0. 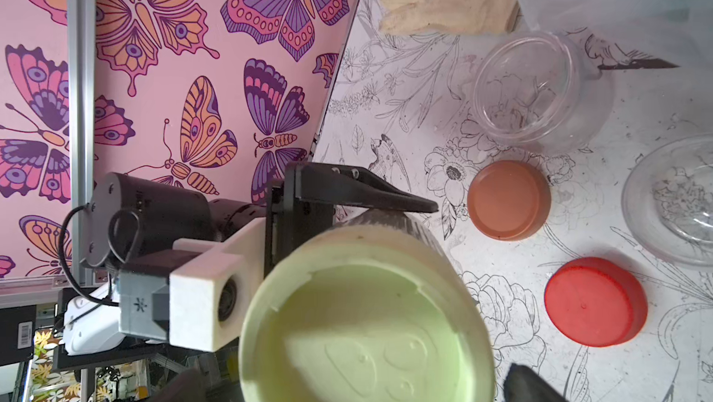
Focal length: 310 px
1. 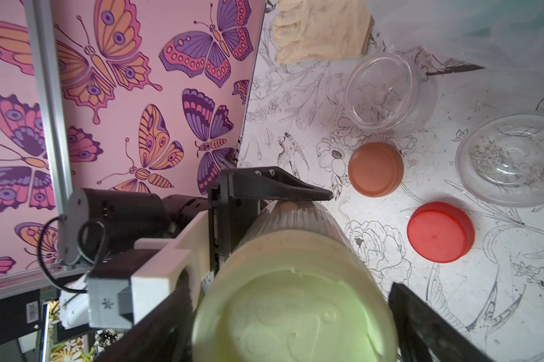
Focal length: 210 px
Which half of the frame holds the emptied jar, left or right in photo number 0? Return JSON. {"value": "right"}
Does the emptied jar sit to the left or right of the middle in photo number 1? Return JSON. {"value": "right"}
